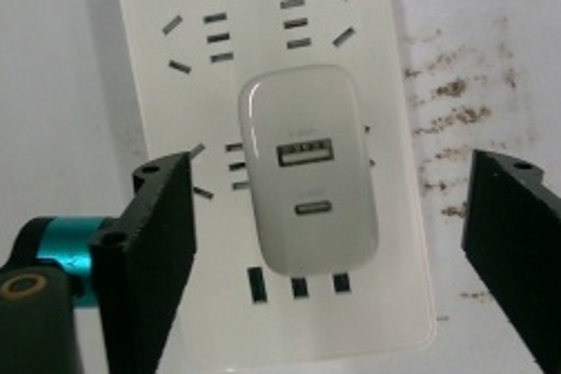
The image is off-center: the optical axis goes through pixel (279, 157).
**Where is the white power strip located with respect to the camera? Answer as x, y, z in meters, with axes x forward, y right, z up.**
(0.158, -0.034, 0.040)

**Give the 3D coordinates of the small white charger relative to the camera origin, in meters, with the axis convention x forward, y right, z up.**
(0.143, 0.009, -0.003)

